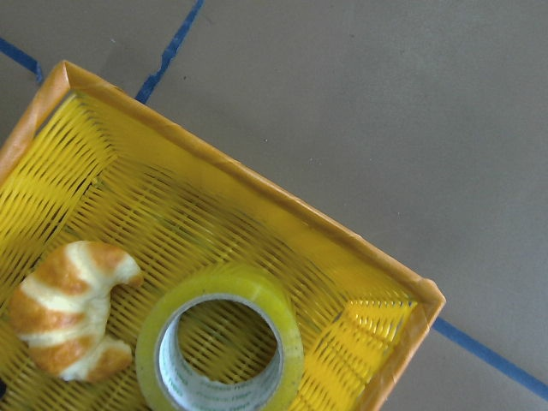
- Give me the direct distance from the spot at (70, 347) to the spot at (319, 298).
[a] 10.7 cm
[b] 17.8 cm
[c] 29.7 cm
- [b]
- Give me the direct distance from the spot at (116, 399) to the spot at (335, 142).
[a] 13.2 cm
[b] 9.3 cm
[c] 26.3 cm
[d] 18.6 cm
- [c]
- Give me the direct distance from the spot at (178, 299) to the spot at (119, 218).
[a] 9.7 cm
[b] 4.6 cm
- [a]
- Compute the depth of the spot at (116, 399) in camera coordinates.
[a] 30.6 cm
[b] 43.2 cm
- [a]
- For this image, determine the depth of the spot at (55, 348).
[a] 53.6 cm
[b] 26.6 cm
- [b]
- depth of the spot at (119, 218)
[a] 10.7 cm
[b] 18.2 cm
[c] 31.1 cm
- [c]
